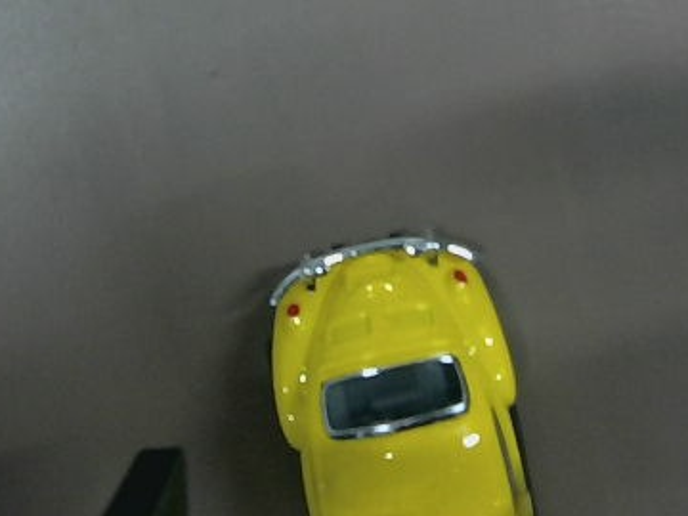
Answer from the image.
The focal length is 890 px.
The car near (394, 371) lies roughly 20 millimeters from the fingertips.
